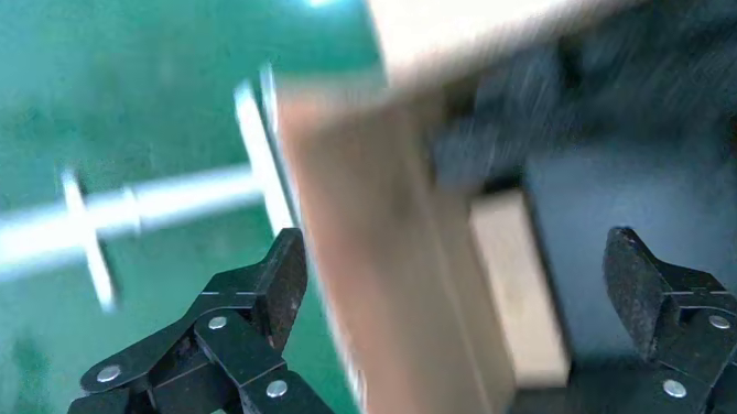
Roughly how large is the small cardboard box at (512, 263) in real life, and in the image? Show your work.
Physical size ≈ 18.8 cm
Edge pixels: (494, 194), (546, 387)
Size in pixels = √((546 − 494)² + (387 − 194)²) = 200 px
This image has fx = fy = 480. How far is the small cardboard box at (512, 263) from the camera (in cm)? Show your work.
Depth = focal length × physical size ÷ size in pixels = 480 × 18.8 ÷ 200 = 45.1 cm
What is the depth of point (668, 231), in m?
0.401
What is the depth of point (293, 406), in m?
0.084
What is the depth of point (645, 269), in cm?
13.3
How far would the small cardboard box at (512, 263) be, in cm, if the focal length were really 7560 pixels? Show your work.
Depth = focal length × physical size ÷ size in pixels = 7560 × 18.8 ÷ 200 = 710.6 cm
